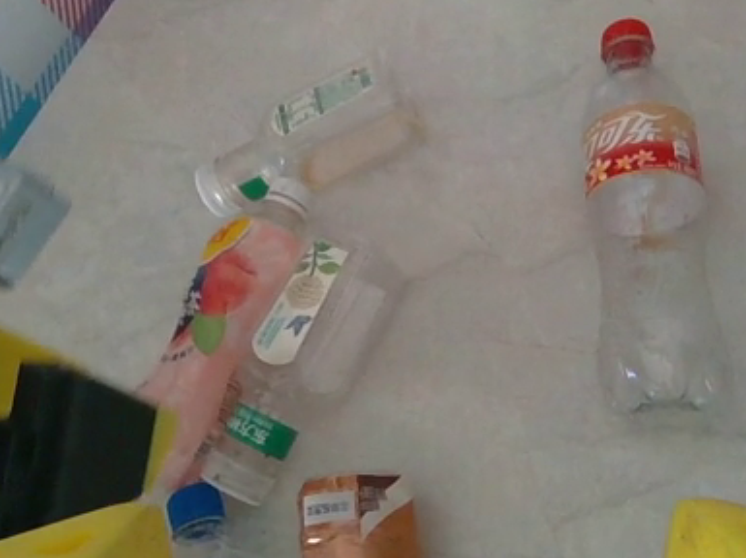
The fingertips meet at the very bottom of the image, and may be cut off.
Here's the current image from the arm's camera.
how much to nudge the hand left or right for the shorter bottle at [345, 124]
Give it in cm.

4.3 centimetres to the left

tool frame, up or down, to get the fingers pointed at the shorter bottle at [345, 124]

down

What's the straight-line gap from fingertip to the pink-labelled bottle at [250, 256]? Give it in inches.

about 15.3 inches

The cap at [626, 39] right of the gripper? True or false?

true

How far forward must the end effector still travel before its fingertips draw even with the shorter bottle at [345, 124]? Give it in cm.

about 43.4 centimetres

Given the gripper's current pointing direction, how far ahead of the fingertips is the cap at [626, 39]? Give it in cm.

about 39.6 centimetres

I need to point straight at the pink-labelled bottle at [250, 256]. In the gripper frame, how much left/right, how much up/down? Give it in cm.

9.7 centimetres to the left, then 13.5 centimetres down

